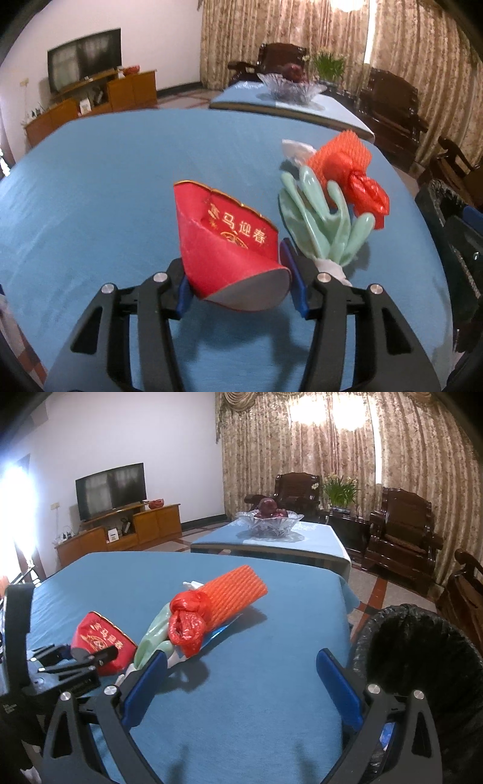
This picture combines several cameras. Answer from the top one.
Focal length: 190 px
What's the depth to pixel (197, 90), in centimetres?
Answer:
323.2 centimetres.
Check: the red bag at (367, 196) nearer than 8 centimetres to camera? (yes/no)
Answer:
No.
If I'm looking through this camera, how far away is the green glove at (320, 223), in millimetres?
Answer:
144 millimetres.
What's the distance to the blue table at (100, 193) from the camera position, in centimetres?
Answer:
21.0 centimetres.
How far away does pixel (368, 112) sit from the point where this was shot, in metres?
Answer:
1.484 metres.
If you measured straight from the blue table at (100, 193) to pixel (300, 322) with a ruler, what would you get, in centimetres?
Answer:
28.8 centimetres.
